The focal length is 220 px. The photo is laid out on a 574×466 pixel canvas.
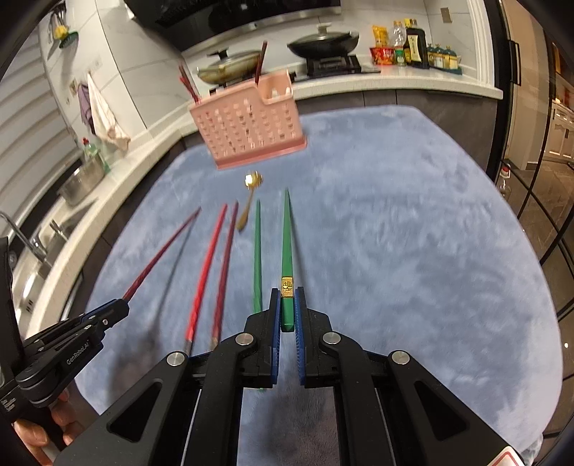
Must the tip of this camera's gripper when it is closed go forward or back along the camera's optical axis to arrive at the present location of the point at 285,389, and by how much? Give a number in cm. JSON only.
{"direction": "forward", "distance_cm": 2.0}

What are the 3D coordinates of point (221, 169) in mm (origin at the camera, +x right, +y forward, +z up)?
(-135, 420, 146)

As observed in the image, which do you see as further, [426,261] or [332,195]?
[332,195]

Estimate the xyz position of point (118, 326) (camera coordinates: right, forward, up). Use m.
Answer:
(-0.243, 0.231, -0.122)

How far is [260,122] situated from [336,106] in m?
0.44

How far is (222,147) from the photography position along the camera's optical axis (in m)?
0.39

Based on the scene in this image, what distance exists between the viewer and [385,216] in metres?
0.23

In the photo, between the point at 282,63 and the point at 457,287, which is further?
the point at 282,63

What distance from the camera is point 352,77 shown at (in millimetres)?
574

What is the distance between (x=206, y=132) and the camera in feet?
1.19

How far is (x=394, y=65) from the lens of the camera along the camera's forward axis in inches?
28.97

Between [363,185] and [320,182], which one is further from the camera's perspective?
[320,182]

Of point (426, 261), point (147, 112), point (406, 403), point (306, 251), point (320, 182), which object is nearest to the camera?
point (406, 403)

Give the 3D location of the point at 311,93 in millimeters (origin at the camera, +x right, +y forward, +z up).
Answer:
(75, 600, 475)

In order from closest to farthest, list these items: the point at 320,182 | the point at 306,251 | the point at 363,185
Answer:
1. the point at 306,251
2. the point at 363,185
3. the point at 320,182

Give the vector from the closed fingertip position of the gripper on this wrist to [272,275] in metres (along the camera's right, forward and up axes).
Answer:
(-0.018, 0.097, 0.001)

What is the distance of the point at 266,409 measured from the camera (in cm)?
14.0

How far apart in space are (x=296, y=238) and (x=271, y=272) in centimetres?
4.9

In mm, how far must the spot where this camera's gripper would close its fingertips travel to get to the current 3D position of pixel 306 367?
63

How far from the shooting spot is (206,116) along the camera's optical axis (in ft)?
1.08

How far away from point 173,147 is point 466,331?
89.3 cm

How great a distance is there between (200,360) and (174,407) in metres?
0.03

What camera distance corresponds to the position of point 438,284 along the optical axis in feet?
0.55

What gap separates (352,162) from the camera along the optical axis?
12.51 inches

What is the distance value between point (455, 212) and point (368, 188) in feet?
0.39

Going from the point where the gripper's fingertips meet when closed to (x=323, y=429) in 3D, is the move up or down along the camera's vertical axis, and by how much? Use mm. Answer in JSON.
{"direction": "down", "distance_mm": 104}

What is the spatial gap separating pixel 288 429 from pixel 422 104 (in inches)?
35.81
